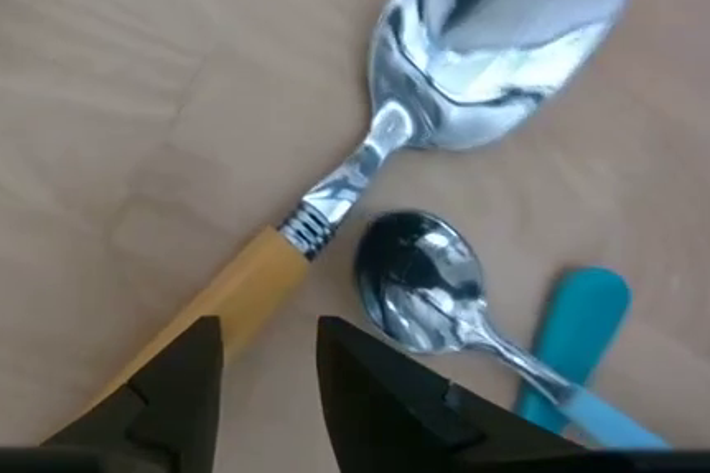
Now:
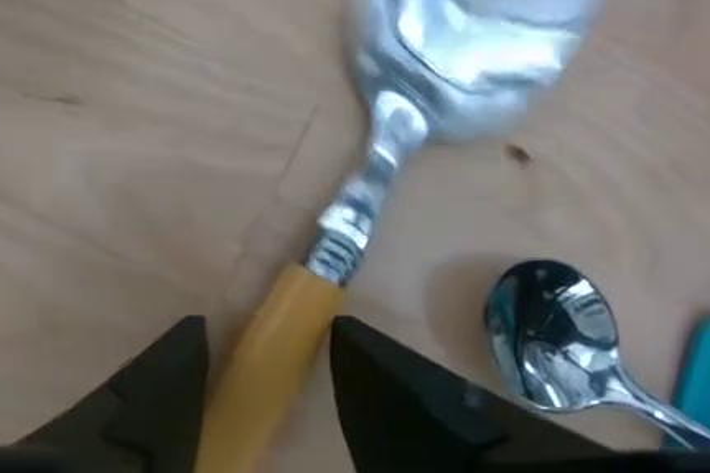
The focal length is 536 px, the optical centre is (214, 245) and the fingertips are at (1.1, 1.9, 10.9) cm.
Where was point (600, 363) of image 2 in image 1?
[464, 310]
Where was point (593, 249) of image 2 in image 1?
[469, 204]
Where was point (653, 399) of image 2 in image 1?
[512, 346]
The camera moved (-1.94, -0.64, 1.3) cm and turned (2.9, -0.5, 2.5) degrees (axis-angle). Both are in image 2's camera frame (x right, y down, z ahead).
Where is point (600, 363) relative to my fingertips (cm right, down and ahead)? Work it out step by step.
In image 1: (464, 310)
Lens distortion: small
Without the rotation = (464, 310) rotated by (-2.9, 0.5, -2.5) degrees = (475, 327)
Shift in x = 475 - 600 = -125 px
Pixels from centre = 475 - 214 = 261 px
Depth = (focal length × move right - pixels from centre × move ahead) / shift = (536 × (-1.94) - 261 × 1.3) / (-125) = (-1039.84 - 339.3) / (-125) = -1379.14 / (-125) = 11.0 cm
Right of the camera = (x - centre x) × depth / focal length = (600 - 214) × 11.0 / 536 = 7.9 cm
Down from the camera = (y - centre y) × depth / focal length = (363 - 245) × 11.0 / 536 = 2.4 cm
From the fingertips = (right, down, depth) - fingertips = (7.9, 2.4, 11.0) - (1.1, 1.9, 10.9) = (6.8, 0.5, 0.1) cm
Between the fingers? no
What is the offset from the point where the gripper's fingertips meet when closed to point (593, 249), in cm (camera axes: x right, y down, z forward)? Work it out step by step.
In image 1: (469, 204)
Lens distortion: small
Without the rotation = (469, 204) rotated by (-2.9, 0.5, -2.5) degrees = (473, 220)
Shift in x = 473 - 593 = -120 px
Pixels from centre = 473 - 214 = 259 px
Depth = (focal length × move right - pixels from centre × move ahead) / shift = (536 × (-1.94) - 259 × 1.3) / (-120) = (-1039.84 - 336.7) / (-120) = -1376.54 / (-120) = 11.5 cm
Right of the camera = (x - centre x) × depth / focal length = (593 - 214) × 11.5 / 536 = 8.1 cm
Down from the camera = (y - centre y) × depth / focal length = (249 - 245) × 11.5 / 536 = 0.1 cm
From the fingertips = (right, down, depth) - fingertips = (8.1, 0.1, 11.5) - (1.1, 1.9, 10.9) = (7.0, -1.8, 0.6) cm
Between the fingers? no
